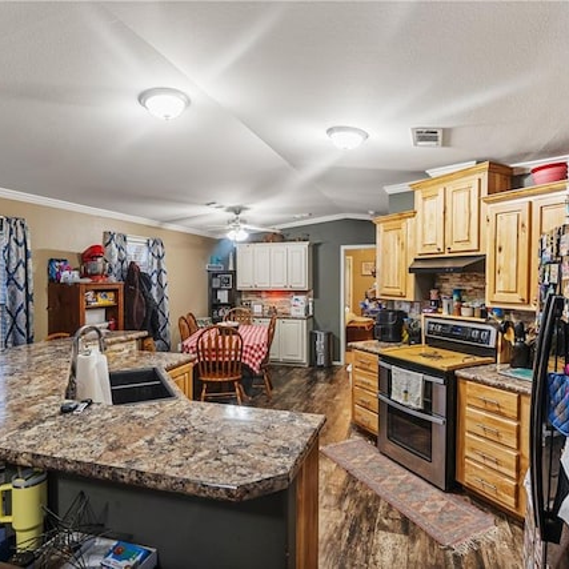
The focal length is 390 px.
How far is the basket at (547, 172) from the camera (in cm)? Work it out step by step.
Edges: (531, 176), (567, 170)
Actual size: about 24.1 cm
Apparent size = sqrt((567 - 531)^2 + (176 - 170)^2) = 36 px
Distance = focal length * actual size / apparent size = 390 * 24.1 / 36 = 261.1 cm
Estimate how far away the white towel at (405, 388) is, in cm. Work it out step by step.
Edges: (408, 370), (408, 407)
Actual size: about 27.3 cm
Apparent size = 407 - 370 = 37 px
Distance = focal length * actual size / apparent size = 390 * 27.3 / 37 = 287.8 cm
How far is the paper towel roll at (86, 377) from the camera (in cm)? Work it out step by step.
Edges: (85, 353), (85, 400)
Actual size: about 22.0 cm
Apparent size = 400 - 353 = 47 px
Distance = focal length * actual size / apparent size = 390 * 22.0 / 47 = 182.6 cm
